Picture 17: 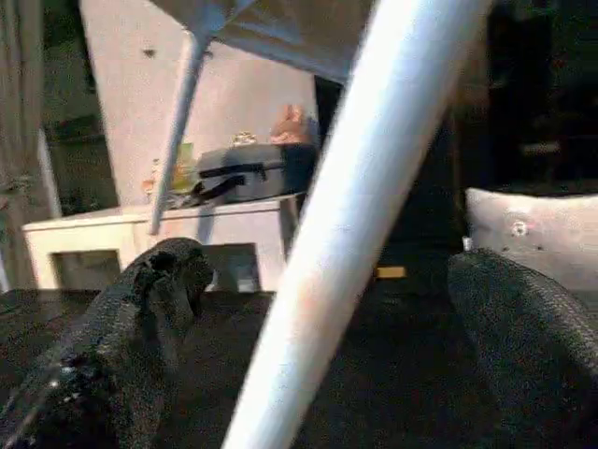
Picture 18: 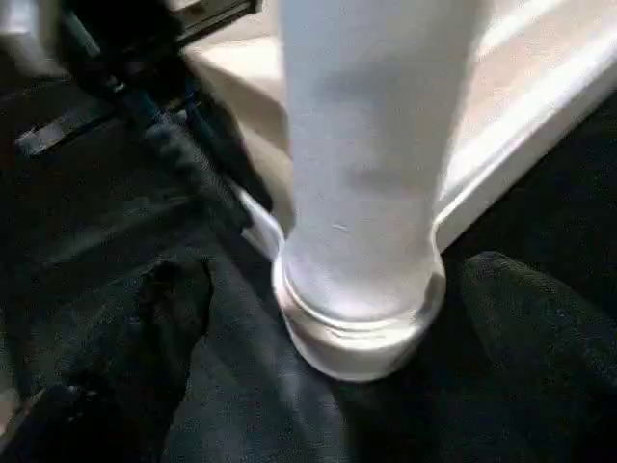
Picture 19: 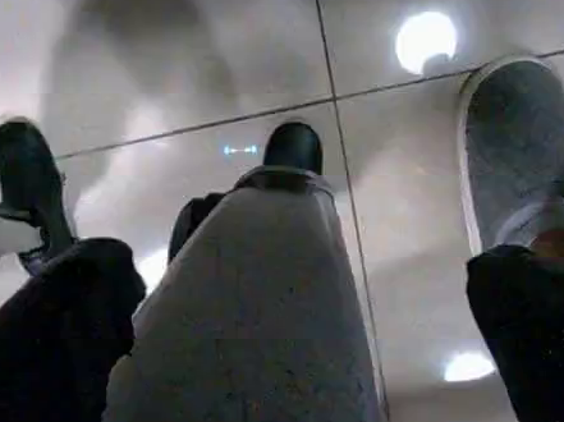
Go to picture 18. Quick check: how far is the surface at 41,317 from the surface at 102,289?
Approximately 0.037 m.
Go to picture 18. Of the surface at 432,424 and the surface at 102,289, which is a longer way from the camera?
The surface at 102,289.
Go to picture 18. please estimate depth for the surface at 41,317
Approximately 0.236 m.
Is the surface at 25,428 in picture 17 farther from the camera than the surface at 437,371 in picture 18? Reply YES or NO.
NO.
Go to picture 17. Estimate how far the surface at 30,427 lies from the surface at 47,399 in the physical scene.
Approximately 0.004 m.
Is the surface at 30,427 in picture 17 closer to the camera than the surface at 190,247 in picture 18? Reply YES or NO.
YES.
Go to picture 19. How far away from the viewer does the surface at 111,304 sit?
Approximately 0.089 m.
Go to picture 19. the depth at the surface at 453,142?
Approximately 0.553 m.
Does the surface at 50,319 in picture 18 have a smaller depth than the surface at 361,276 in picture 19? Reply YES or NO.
YES.
